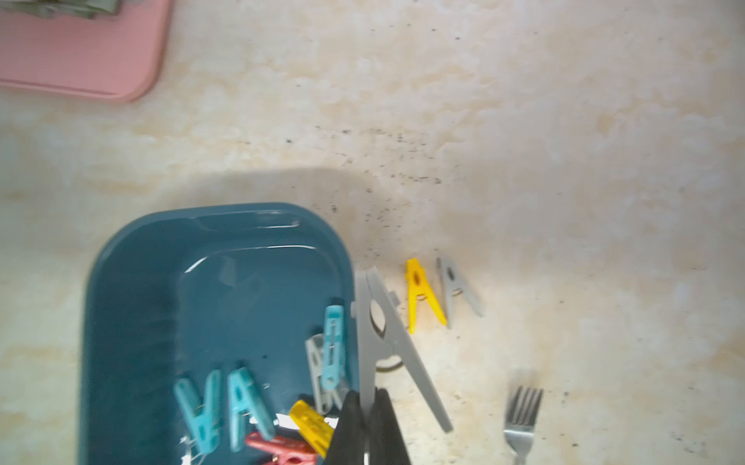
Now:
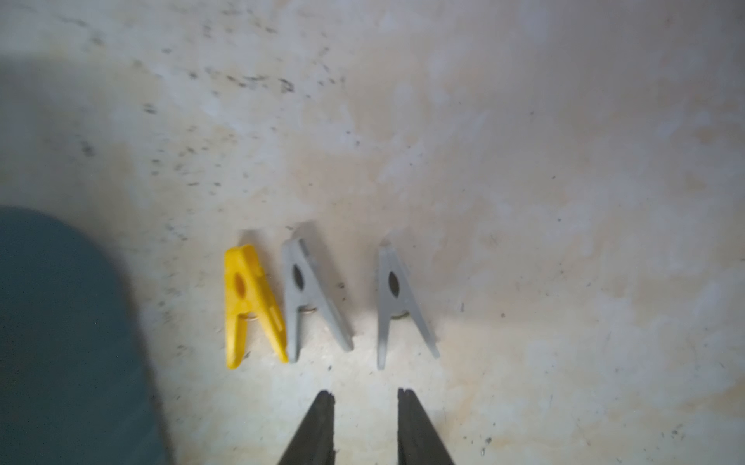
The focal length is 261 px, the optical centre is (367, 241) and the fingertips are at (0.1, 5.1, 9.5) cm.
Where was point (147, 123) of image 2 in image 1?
[366, 197]
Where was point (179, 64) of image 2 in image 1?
[386, 171]
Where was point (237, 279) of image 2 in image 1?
[415, 275]
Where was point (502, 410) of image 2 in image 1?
[572, 370]
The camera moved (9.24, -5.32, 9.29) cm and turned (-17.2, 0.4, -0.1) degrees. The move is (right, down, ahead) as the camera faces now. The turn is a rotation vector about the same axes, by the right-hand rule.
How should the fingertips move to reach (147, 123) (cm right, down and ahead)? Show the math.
Match in image 1: (366, 197)
Lens distortion: small
Corrected for the turn = (366, 197) rotated by (17.2, -0.4, 0.1) degrees = (364, 109)
Disparity in x = 364 - 147 = 217 px
Pixels from centre = 364 - 367 = -3 px
Depth = (focal length * move right - pixels from centre * move ahead) / disparity = (261 * 9.24 - (-3) * 9.29) / 217 = (2411.64 - (-27.87)) / 217 = 2439.51 / 217 = 11.2 cm
Right of the camera ~ -9.5 cm
Down from the camera ~ -4.8 cm
From the fingertips = (right, down, depth) - fingertips = (-9.5, -4.8, 11.2) - (0.1, 5.1, 9.5) = (-9.6, -9.9, 1.7) cm
Between the fingers? no
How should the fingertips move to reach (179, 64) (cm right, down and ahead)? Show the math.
Match in image 1: (386, 171)
Lens distortion: small
Corrected for the turn = (386, 171) rotated by (17.2, -0.4, 0.1) degrees = (387, 77)
Disparity in x = 387 - 179 = 208 px
Pixels from centre = 387 - 367 = 20 px
Depth = (focal length * move right - pixels from centre * move ahead) / disparity = (261 * 9.24 - 20 * 9.29) / 208 = (2411.64 - 185.8) / 208 = 2225.84 / 208 = 10.7 cm
Right of the camera ~ -7.7 cm
Down from the camera ~ -6.8 cm
From the fingertips = (right, down, depth) - fingertips = (-7.7, -6.8, 10.7) - (0.1, 5.1, 9.5) = (-7.8, -11.9, 1.2) cm
Between the fingers? no
